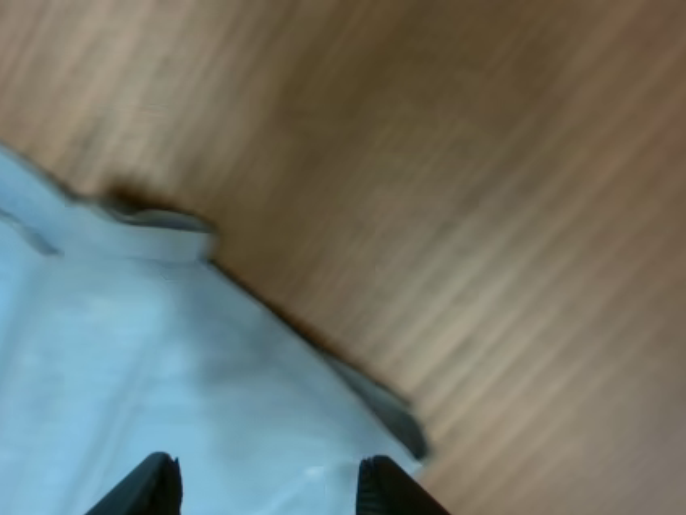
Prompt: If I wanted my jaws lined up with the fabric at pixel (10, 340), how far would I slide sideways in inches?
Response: 3.0 to the left

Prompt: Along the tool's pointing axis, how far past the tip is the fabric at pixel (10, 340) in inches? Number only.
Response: 2.5

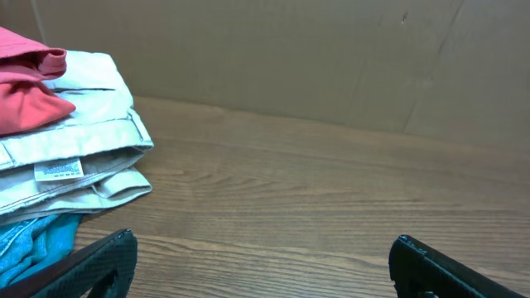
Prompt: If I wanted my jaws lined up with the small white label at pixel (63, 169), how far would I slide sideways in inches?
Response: 7.6 to the left

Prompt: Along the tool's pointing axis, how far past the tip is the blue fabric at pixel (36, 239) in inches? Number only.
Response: 4.3

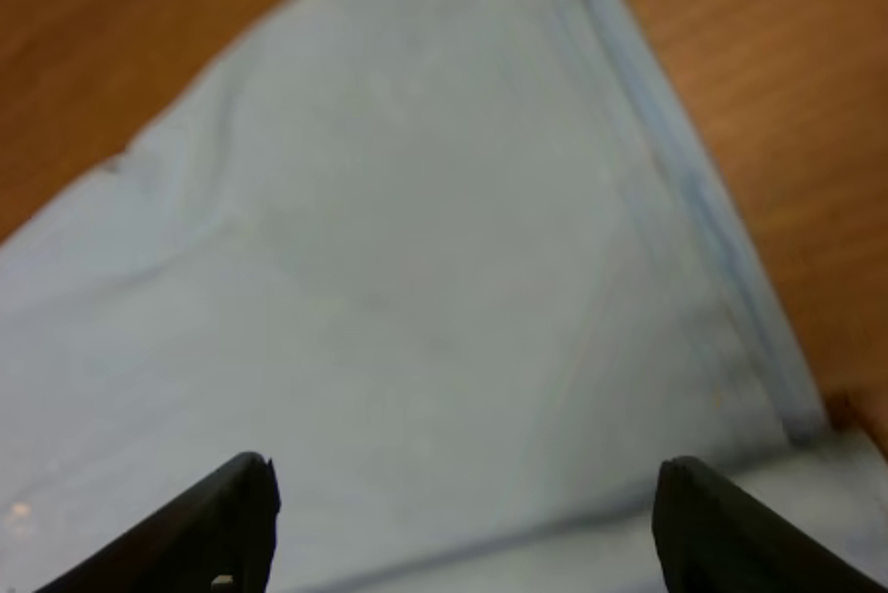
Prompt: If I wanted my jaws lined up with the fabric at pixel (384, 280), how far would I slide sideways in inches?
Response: 1.4 to the left

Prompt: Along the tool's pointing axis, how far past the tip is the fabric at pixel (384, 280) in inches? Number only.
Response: 6.7

